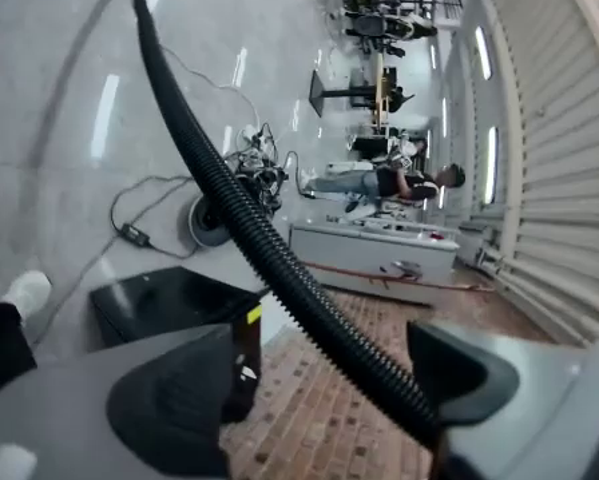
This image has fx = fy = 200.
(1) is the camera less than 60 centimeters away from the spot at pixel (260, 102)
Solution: no
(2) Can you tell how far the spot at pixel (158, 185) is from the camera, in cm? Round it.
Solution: 73 centimeters
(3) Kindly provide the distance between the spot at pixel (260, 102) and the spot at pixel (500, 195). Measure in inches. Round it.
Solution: 145 inches
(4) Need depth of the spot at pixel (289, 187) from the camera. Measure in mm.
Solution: 1728 millimeters
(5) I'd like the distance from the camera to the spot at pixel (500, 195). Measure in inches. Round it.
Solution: 90 inches
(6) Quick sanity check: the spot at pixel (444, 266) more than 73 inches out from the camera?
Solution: no
